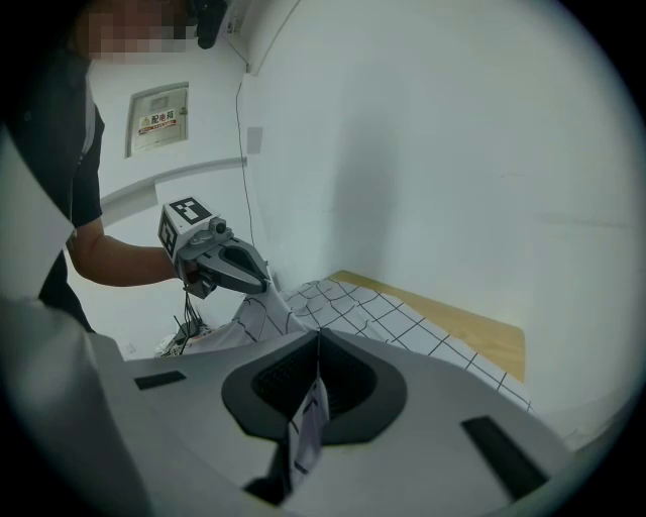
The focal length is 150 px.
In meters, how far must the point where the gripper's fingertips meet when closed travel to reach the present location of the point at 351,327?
0.252

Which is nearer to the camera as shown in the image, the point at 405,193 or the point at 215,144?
the point at 405,193

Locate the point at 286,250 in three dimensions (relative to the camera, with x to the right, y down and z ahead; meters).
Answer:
(-0.251, -0.041, 1.004)

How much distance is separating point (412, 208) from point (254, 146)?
116.3 centimetres

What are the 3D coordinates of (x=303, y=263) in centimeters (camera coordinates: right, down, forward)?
(-11.7, 3.5, 87.1)

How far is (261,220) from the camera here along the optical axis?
1171 mm

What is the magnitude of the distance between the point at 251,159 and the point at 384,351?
1.347 m

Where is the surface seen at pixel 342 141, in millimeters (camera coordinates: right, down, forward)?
(62, -374, 426)

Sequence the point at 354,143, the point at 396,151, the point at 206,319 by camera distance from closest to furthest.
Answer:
the point at 396,151 → the point at 354,143 → the point at 206,319

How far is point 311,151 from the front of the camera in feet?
1.831

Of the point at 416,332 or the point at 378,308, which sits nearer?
the point at 416,332

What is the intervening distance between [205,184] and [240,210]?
331 mm

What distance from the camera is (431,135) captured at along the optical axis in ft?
0.782

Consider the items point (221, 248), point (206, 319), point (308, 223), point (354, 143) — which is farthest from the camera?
point (206, 319)

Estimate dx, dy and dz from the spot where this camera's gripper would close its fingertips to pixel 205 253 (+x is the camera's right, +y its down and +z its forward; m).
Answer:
(-0.162, -0.057, 0.080)

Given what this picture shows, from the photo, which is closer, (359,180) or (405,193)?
(405,193)

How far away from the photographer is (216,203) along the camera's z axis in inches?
37.66

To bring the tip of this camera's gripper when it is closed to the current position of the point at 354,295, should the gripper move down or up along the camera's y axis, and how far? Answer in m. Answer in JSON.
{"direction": "down", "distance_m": 0.058}

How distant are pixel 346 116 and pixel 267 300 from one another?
1.798ft

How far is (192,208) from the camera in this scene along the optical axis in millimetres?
191

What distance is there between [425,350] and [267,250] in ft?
4.033

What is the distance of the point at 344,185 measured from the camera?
487 mm

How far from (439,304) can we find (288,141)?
0.914 metres

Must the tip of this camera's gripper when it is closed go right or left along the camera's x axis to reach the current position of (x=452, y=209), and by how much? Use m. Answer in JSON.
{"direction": "right", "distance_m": 0.287}

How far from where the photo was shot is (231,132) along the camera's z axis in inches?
33.53

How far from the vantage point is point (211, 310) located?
1.102 meters

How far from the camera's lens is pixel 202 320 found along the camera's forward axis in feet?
3.488
